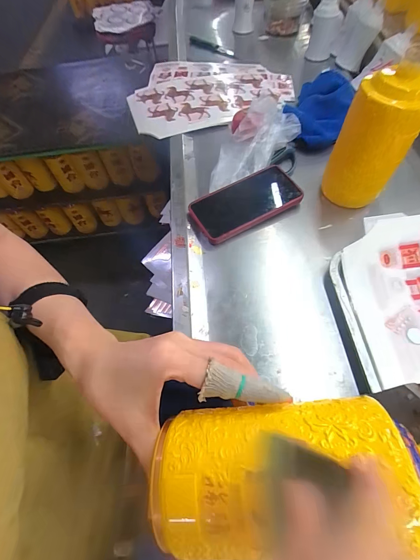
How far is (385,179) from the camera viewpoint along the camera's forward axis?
396mm

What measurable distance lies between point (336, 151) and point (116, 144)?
74.9 cm

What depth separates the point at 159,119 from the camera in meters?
0.559

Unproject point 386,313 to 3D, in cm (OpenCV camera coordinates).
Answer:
(21.5, 4.1, 34.2)

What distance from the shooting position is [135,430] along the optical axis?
0.202 m

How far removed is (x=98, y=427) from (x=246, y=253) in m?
0.289

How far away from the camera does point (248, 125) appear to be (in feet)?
1.497

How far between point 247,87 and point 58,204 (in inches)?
32.72

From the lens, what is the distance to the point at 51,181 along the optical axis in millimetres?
1030

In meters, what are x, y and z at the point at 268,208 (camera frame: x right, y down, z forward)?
(0.088, -0.107, 0.422)

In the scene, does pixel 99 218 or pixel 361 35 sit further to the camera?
pixel 99 218

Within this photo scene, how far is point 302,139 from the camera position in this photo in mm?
491

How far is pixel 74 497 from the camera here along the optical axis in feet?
0.925

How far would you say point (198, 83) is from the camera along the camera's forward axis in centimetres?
62.1

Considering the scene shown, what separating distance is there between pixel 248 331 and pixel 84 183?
37.20 inches

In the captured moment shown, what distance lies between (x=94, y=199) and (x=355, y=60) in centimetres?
92.6

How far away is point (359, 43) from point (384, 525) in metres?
0.902

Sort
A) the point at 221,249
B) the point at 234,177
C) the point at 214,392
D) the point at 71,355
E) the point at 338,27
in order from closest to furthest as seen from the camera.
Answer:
the point at 214,392, the point at 71,355, the point at 221,249, the point at 234,177, the point at 338,27

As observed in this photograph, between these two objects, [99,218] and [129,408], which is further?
[99,218]

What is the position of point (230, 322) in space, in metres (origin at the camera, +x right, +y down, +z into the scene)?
(0.026, 0.053, 0.349)

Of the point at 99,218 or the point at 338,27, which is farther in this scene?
the point at 99,218

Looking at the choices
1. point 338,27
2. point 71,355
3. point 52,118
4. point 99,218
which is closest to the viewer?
point 71,355

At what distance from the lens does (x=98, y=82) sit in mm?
1050
